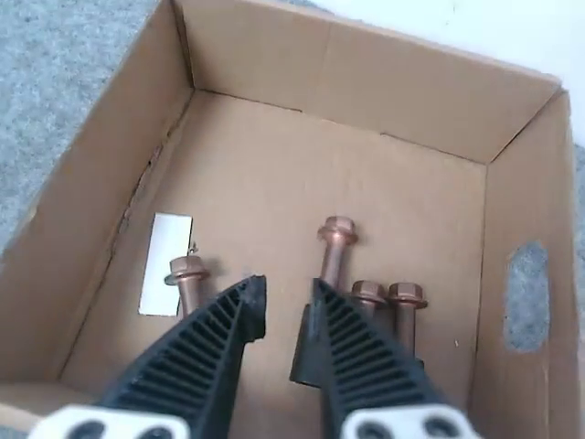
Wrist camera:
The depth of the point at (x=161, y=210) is 0.215 m.
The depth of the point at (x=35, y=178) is 0.216 m.
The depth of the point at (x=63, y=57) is 0.249 m.
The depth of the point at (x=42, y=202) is 0.146 m.
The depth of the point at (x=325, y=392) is 0.090 m.
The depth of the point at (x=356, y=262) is 0.216 m.
